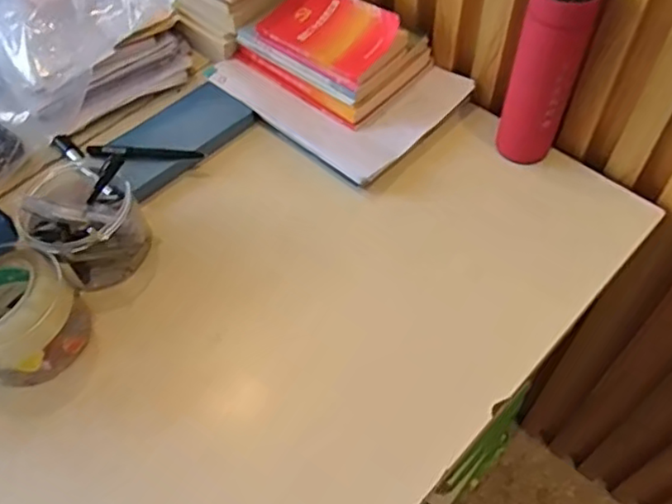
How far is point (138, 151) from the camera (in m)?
0.772
